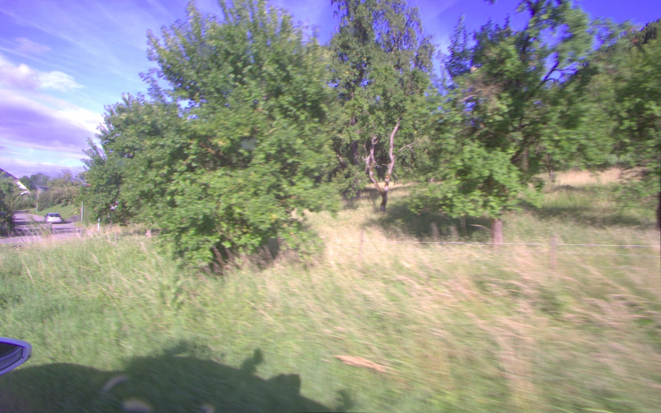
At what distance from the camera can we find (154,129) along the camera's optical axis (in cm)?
650

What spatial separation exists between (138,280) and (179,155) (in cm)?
284

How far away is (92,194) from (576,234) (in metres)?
20.8

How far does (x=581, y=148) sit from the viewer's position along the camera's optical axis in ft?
30.7

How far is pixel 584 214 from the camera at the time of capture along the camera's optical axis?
14.2 metres

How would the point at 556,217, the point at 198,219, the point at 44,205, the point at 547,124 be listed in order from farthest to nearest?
the point at 44,205 > the point at 556,217 > the point at 547,124 > the point at 198,219

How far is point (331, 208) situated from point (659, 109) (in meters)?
10.1

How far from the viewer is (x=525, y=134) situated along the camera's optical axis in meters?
10.8

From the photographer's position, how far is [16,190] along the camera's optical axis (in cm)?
2869

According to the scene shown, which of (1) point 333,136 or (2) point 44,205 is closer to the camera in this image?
(1) point 333,136

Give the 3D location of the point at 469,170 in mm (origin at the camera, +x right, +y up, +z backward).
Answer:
(4113, 1212, -10014)

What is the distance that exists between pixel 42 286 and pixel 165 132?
12.2 ft

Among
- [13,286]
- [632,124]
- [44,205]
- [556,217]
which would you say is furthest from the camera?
[44,205]

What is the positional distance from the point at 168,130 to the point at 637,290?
29.7 feet

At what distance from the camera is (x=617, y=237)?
33.9 feet

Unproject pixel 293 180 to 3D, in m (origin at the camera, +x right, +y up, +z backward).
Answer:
(-0.87, 0.72, -7.82)

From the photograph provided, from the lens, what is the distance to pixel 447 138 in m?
9.51

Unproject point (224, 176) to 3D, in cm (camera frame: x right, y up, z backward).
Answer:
(-213, 70, -677)

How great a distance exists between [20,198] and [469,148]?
140ft

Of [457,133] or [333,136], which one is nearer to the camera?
[333,136]

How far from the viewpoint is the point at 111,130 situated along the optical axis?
18538 mm

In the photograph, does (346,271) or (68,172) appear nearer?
(346,271)

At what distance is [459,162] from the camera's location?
31.8ft
